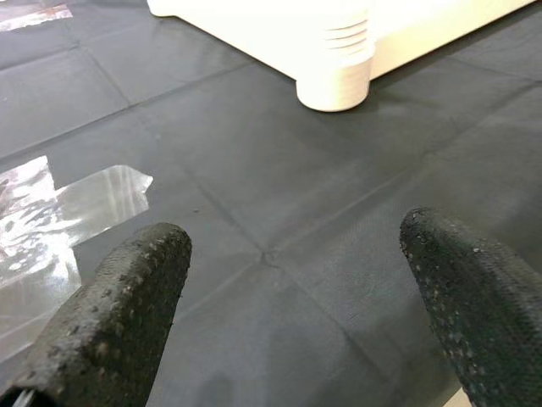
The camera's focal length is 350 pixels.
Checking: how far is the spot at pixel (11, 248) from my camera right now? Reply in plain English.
The distance from the camera to the spot at pixel (11, 248) is 19.4cm.
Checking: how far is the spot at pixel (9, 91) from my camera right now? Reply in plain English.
The distance from the camera to the spot at pixel (9, 91) is 34.1cm.
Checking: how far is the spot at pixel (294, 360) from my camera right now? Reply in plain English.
The distance from the camera to the spot at pixel (294, 360) is 14.2cm.
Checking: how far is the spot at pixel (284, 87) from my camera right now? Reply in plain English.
The distance from the camera to the spot at pixel (284, 87) is 29.3cm.
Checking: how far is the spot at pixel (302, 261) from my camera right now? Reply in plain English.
The distance from the camera to the spot at pixel (302, 261) is 17.3cm.
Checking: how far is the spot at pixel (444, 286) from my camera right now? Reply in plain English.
The distance from the camera to the spot at pixel (444, 286) is 8.0cm.
